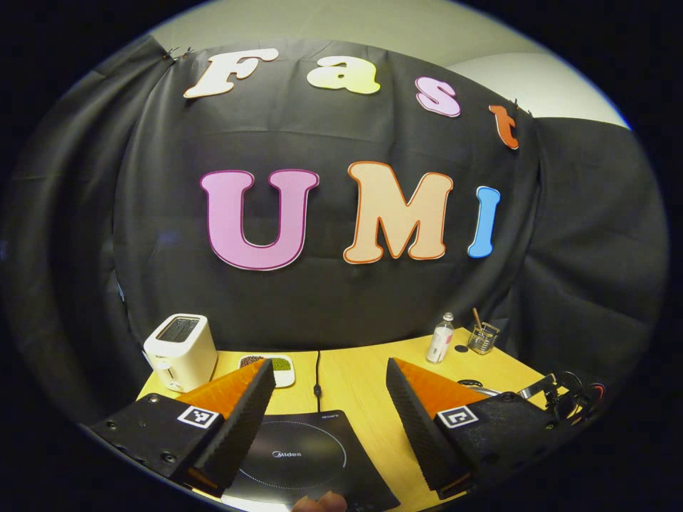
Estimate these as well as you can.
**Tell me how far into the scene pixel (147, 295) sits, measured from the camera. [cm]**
The camera is separated from pixel (147, 295) by 48.9 centimeters.

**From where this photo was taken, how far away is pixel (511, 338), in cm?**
Measured from the camera, pixel (511, 338) is 82.2 centimeters away.

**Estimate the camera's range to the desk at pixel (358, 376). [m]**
In this image, the depth of the desk at pixel (358, 376) is roughly 0.537 meters.

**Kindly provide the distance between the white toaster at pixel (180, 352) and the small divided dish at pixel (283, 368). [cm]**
From the white toaster at pixel (180, 352) to the small divided dish at pixel (283, 368) it is 28.8 centimeters.

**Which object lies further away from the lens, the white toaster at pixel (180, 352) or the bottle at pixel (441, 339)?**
Of the two, the white toaster at pixel (180, 352) and the bottle at pixel (441, 339), the farther is the bottle.

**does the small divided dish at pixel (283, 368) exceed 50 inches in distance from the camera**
No

